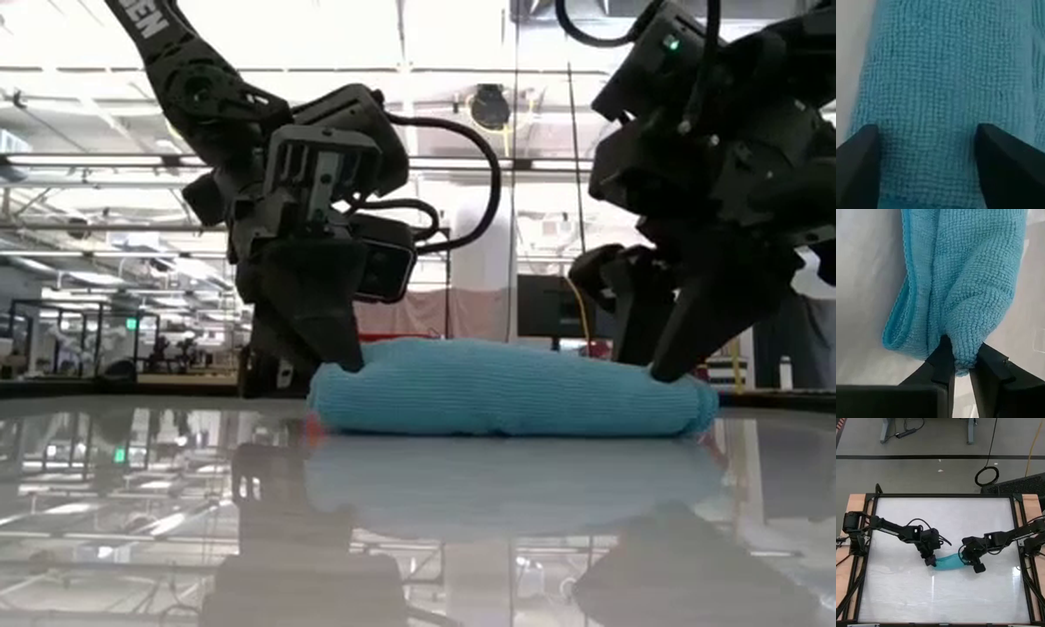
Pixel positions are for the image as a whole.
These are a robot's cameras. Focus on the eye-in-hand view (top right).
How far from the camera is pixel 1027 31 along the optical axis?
5.23 inches

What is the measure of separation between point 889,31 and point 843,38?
45 mm

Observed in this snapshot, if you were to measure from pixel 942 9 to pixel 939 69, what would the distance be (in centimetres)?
2.1

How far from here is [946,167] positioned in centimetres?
10.9

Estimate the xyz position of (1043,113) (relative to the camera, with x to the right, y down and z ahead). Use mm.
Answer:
(39, 3, 143)

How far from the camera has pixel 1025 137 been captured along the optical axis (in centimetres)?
12.2

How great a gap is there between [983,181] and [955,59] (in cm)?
3.9

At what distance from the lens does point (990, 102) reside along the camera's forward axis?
117mm

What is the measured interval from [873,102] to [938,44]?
28mm

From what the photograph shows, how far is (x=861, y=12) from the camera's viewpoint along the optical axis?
0.157m

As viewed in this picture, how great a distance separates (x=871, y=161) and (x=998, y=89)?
50mm

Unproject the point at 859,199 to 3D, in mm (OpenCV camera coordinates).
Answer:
(-18, 21, 77)

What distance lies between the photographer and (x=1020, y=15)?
0.131m

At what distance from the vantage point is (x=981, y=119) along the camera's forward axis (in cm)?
11.5

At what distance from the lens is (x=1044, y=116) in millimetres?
143

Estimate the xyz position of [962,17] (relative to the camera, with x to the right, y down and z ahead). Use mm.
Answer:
(7, -29, 119)

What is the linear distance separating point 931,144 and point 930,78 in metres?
0.021

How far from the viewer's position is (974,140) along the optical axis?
0.111 meters
